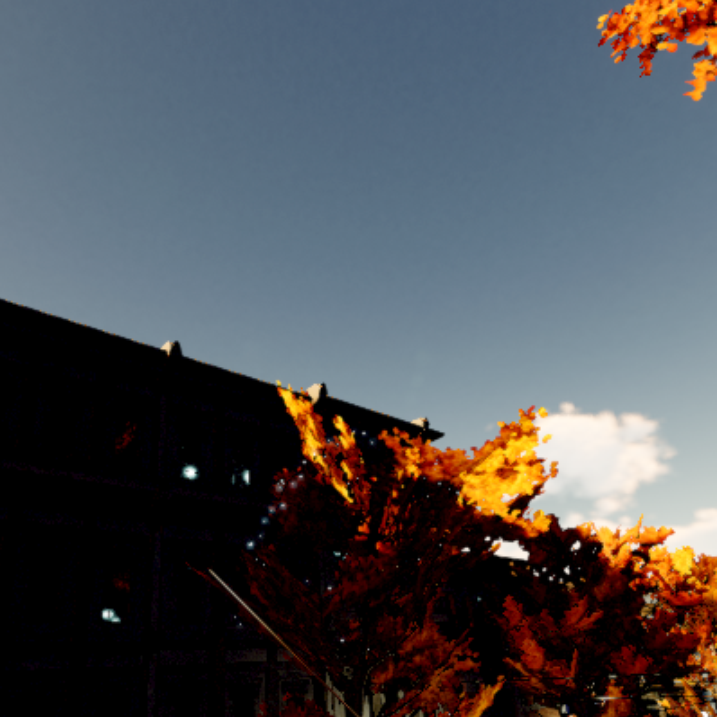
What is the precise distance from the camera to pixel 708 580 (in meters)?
24.4

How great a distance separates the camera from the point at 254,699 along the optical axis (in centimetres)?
1330

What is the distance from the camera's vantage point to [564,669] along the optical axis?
51.3 ft

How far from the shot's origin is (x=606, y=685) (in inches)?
653

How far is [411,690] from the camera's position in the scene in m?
11.2

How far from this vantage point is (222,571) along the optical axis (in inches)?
556

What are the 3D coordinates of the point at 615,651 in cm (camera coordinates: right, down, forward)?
(799, 927, 1767)

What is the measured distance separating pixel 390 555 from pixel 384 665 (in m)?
3.45

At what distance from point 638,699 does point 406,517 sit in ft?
50.7

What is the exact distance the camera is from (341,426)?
10989 mm

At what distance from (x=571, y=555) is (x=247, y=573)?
36.8 feet

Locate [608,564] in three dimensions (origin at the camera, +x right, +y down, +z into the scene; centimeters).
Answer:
(712, 606, 1661)

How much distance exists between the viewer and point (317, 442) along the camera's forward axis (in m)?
12.2

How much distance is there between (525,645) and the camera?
628 inches

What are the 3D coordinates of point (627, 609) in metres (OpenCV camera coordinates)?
(7.92, 7.56, 16.94)
